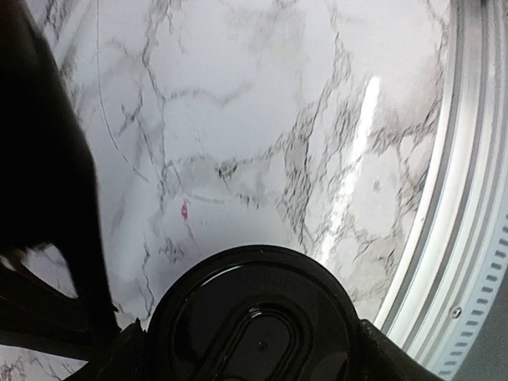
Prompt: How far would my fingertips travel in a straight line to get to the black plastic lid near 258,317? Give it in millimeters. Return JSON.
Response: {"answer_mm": 19}

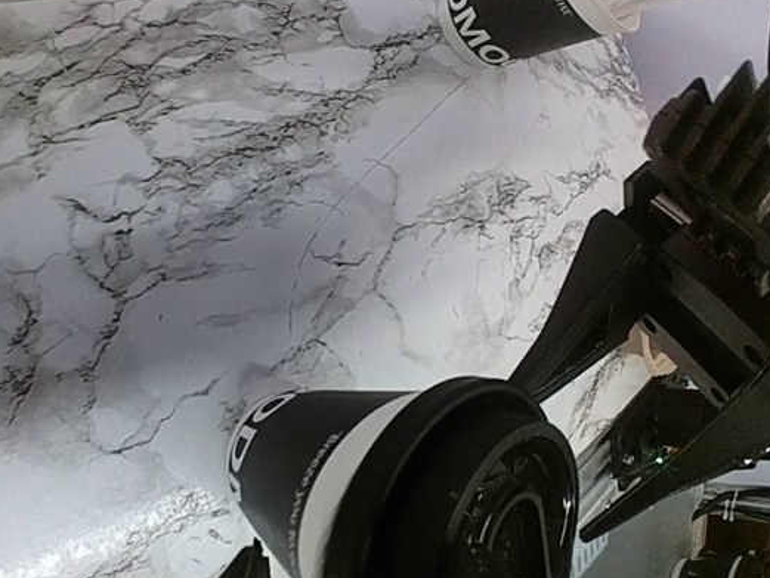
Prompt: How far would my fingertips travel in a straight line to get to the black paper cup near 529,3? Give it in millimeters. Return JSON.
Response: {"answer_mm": 274}

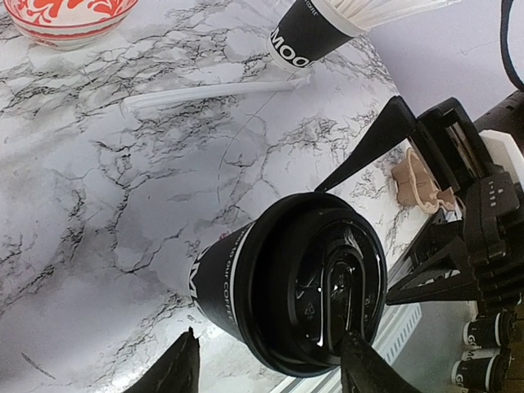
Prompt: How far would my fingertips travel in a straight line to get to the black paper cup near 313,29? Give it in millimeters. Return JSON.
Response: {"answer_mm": 290}

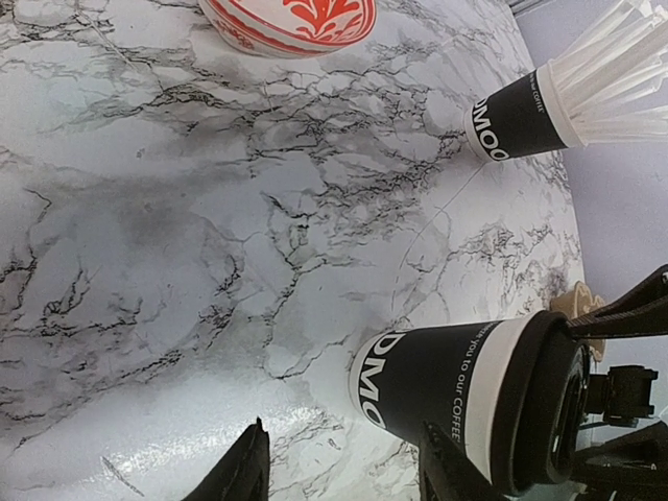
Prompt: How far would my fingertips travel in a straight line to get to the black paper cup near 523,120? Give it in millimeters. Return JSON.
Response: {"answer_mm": 299}

